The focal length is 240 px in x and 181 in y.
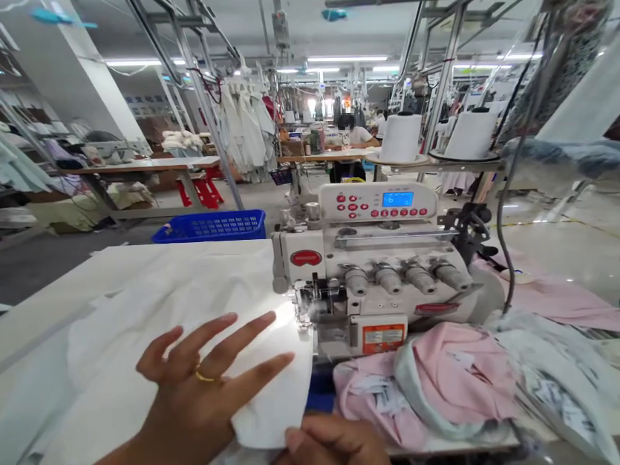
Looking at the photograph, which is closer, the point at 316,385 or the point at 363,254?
the point at 363,254

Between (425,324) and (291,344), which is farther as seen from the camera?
(425,324)

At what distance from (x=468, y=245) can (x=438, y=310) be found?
12.3 cm

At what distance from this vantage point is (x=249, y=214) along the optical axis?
213.1 centimetres

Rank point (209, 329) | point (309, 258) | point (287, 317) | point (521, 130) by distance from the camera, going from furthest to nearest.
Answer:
point (521, 130) → point (287, 317) → point (309, 258) → point (209, 329)

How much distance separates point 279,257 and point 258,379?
0.138 metres

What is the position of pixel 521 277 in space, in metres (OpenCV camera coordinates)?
(0.439, 0.122, 0.457)

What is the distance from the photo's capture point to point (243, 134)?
2387 millimetres

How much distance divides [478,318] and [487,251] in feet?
0.444

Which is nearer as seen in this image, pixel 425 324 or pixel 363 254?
pixel 363 254

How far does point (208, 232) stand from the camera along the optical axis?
2.264m

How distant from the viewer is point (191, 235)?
2194 mm

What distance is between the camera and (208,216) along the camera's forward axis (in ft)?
6.915

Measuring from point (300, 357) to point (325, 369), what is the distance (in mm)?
125

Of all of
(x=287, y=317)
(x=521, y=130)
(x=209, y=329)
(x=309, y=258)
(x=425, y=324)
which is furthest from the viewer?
(x=521, y=130)

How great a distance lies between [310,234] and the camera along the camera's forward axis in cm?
25.1

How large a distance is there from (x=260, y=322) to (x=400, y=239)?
191 millimetres

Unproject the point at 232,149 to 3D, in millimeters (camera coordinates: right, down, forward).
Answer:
(-869, -1228, 2743)

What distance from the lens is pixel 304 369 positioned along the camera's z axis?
23.3 centimetres

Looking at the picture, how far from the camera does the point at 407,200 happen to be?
303 mm

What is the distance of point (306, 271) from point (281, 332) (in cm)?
9.7

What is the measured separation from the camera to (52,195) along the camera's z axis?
2456 mm

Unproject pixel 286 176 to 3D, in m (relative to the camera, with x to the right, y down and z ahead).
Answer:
(-0.218, -0.690, 2.235)
